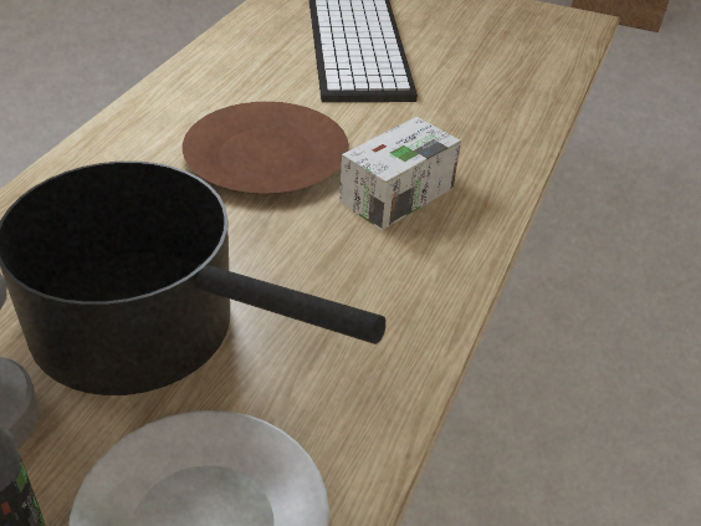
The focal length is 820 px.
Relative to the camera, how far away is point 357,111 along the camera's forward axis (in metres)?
1.095

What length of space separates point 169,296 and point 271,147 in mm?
398

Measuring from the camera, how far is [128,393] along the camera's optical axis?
2.333ft

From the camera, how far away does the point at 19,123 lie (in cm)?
216.9

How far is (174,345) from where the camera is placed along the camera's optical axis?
27.39 inches

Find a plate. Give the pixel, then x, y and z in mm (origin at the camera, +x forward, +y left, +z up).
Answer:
(265, 147), at (1012, 106, 144)

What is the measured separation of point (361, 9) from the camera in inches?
51.04

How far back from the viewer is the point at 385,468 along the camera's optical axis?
67.0cm

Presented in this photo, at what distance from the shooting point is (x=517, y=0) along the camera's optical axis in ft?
4.554

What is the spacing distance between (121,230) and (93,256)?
0.041 metres

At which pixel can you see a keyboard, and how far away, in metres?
(358, 46), 1.199 metres

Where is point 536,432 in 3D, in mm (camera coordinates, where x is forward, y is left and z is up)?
(1485, -335, -305)

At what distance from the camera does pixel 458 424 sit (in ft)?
4.879

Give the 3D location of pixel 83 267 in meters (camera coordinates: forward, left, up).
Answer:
(0.828, 0.274, -0.005)

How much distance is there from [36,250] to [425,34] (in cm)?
74.1

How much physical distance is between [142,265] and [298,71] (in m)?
0.456
